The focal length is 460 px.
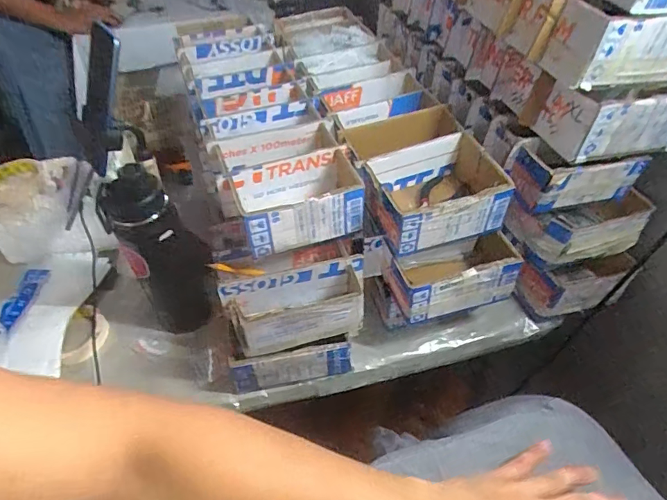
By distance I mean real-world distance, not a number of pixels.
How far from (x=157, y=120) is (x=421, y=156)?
1.802ft

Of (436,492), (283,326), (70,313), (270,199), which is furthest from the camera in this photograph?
(70,313)

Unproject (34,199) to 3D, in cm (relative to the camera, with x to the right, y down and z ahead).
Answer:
(-49.1, -8.3, 75.9)

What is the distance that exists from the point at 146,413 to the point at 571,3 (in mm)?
551

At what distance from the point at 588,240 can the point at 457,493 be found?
426 millimetres

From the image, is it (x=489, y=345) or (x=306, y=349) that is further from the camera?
(x=489, y=345)

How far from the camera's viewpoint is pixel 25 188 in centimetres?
77.8

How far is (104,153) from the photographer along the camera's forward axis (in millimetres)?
601

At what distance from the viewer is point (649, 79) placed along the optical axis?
0.51 m

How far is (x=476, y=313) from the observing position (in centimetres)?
71.5

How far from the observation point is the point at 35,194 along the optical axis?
76.7cm

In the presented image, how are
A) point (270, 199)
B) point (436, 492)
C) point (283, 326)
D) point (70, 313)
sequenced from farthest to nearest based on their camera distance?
1. point (70, 313)
2. point (270, 199)
3. point (283, 326)
4. point (436, 492)

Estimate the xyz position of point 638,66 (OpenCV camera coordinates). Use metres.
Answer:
(0.321, -0.193, 0.487)

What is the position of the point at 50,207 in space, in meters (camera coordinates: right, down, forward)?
(-0.461, -0.069, 0.752)

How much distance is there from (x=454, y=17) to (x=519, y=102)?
195 millimetres

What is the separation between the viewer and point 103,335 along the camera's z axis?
0.69 m

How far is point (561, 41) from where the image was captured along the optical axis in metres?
0.51

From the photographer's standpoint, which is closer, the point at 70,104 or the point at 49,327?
the point at 49,327

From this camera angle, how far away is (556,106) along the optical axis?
0.56m

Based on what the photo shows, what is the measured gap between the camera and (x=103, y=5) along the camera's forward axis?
4.622 feet

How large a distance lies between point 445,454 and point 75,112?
1.43m

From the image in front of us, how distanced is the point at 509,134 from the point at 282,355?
41.9 cm
